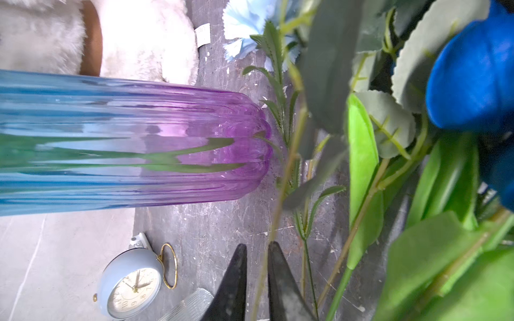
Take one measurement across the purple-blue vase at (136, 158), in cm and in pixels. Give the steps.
Real span ≈ 7.6 cm
Opposite edges: (136, 80), (136, 206)
Apparent span = 206 − 80 = 126 px
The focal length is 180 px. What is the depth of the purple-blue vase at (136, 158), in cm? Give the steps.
Distance from the camera = focal length × real span ÷ apparent span = 180 × 7.6 ÷ 126 = 10.9 cm
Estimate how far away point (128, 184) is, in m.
0.11
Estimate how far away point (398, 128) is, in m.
0.09
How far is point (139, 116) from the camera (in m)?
0.11
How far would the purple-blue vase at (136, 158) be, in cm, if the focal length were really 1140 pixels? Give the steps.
Distance from the camera = focal length × real span ÷ apparent span = 1140 × 7.6 ÷ 126 = 68.8 cm
